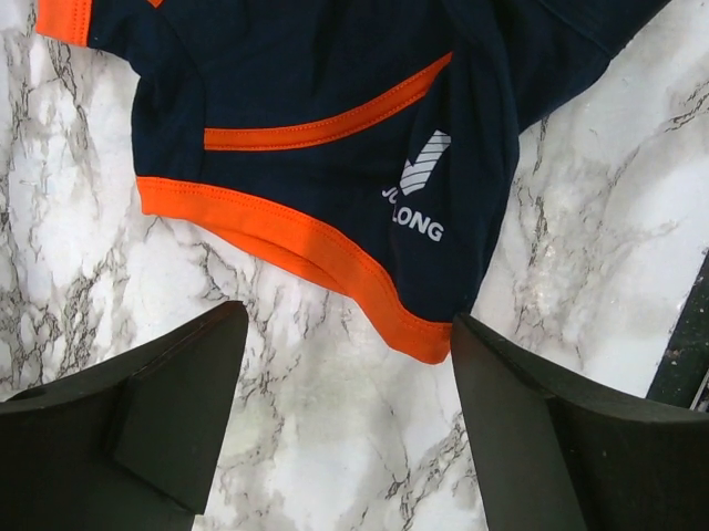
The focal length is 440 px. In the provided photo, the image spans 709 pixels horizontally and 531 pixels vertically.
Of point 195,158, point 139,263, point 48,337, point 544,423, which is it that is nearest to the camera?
point 544,423

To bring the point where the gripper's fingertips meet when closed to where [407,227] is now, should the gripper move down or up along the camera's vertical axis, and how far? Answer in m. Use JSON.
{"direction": "up", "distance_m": 0.034}

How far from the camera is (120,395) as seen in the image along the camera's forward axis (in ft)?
0.26

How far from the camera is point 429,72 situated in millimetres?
170

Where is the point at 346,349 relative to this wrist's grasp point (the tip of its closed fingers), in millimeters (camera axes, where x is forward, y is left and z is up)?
(73, -1, -21)

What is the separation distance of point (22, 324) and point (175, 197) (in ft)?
0.48

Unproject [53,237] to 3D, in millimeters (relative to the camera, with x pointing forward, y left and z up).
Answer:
(239, 169, 19)

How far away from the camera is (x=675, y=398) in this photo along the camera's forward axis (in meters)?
0.20

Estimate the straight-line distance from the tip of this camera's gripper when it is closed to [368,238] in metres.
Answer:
0.05

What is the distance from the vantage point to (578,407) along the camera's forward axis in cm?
6.7

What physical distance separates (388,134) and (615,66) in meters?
0.09

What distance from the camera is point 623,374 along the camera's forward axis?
198 millimetres

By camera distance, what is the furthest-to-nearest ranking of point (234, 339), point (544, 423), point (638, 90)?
point (638, 90) → point (234, 339) → point (544, 423)

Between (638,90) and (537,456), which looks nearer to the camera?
(537,456)

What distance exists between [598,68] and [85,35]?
0.686ft

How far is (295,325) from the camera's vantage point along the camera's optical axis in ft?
0.74

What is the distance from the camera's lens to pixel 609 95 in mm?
171

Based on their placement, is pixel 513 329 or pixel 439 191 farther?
pixel 513 329

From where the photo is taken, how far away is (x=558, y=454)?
6.5 centimetres

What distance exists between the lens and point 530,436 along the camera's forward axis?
0.08 m

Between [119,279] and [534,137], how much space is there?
0.22 metres

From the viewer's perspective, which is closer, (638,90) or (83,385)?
(83,385)

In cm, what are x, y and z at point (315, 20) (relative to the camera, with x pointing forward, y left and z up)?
(17.4, 1.7, 10.1)

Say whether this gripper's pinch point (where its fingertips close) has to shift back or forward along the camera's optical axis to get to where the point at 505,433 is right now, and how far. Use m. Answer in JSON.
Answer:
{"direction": "back", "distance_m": 0.058}

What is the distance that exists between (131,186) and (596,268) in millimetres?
228

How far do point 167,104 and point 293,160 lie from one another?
0.204 feet

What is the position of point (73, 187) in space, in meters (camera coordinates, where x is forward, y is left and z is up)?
(0.229, 0.151, 0.044)
